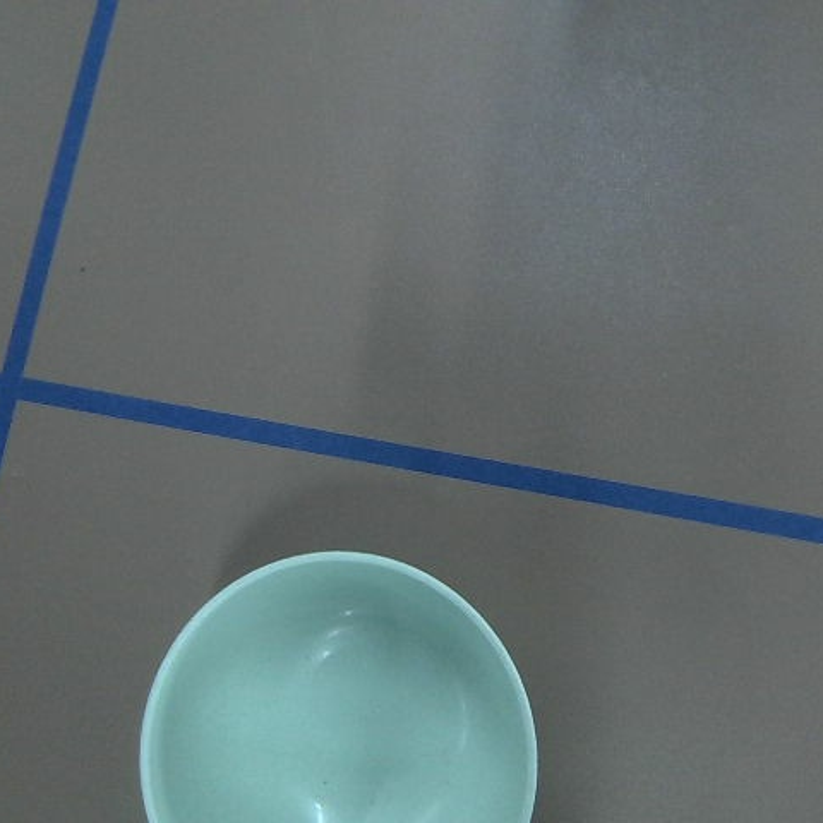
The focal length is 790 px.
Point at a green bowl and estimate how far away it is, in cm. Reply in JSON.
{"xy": [336, 690], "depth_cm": 31.2}
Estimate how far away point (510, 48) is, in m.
0.344
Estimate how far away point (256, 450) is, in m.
0.334
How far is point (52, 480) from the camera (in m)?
0.340
